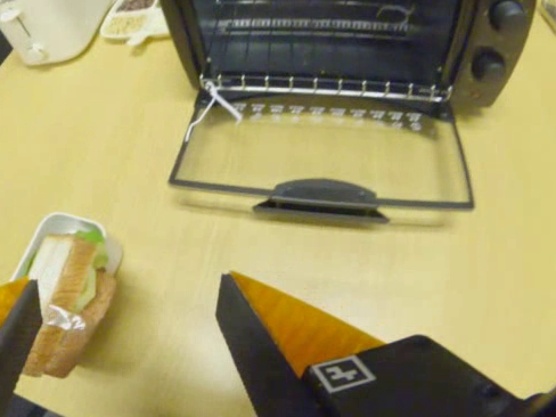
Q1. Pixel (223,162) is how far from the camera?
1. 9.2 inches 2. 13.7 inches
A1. 2.

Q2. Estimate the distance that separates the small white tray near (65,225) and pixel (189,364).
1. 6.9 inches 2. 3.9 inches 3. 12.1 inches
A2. 1.

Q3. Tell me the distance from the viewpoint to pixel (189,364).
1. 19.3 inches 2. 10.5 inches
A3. 2.

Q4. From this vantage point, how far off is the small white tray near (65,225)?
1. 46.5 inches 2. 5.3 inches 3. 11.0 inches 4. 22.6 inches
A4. 3.

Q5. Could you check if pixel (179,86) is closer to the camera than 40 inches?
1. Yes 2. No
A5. 1.

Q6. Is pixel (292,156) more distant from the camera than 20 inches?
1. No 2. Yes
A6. 1.

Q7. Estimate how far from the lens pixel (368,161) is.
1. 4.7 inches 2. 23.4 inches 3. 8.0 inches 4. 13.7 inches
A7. 4.

